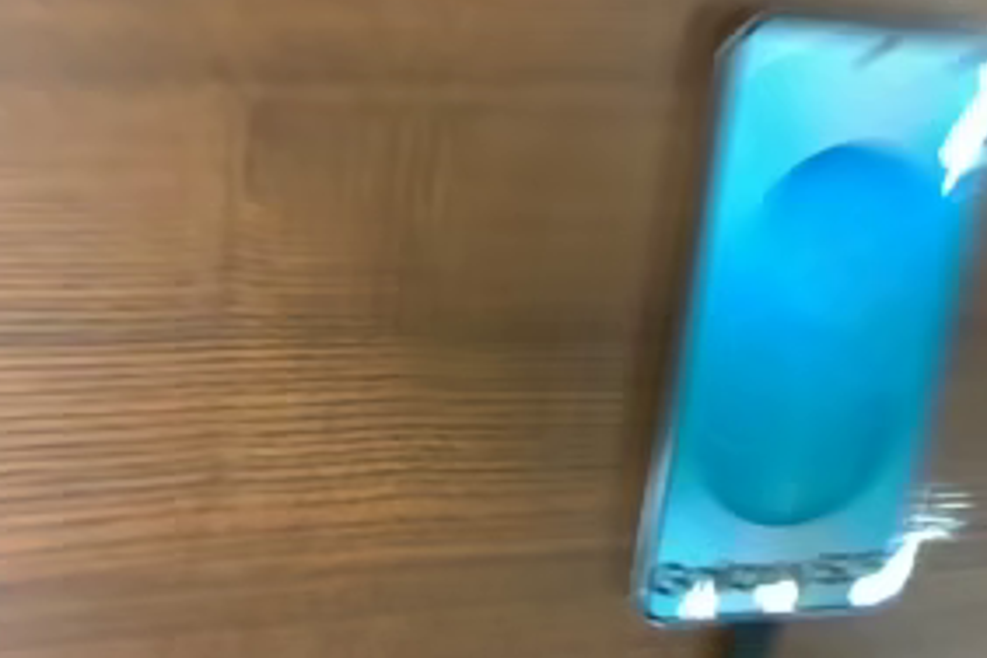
Please, the length of the phone at (866, 106) in meters? Return JSON.
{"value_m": 0.147}
